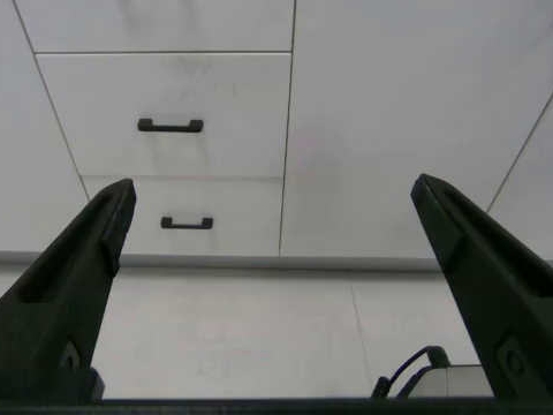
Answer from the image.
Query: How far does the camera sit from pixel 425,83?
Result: 57.9 centimeters
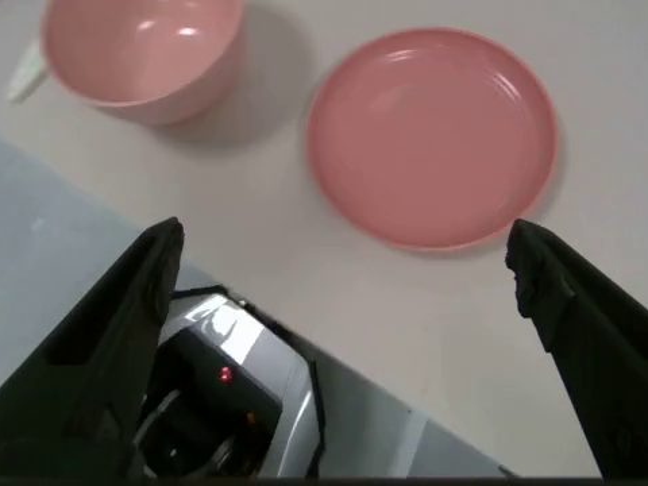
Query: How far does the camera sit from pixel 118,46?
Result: 35.8 centimeters
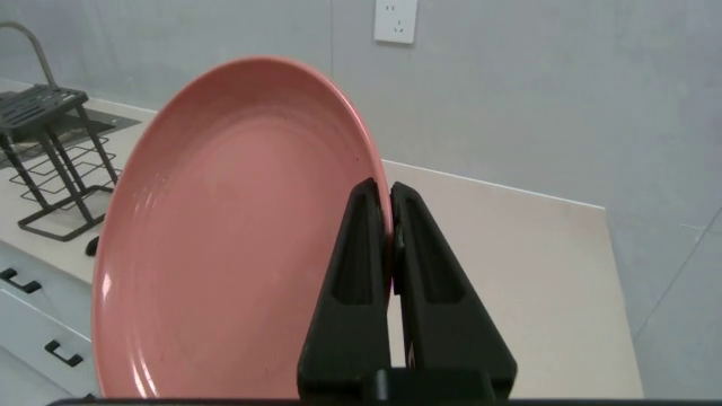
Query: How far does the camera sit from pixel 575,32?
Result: 61.4 centimeters
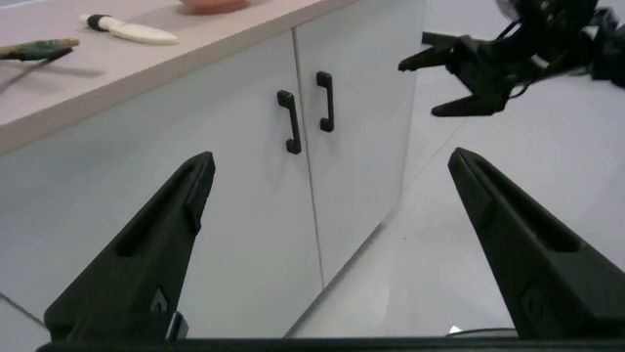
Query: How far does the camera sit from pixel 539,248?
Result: 7.9 centimeters
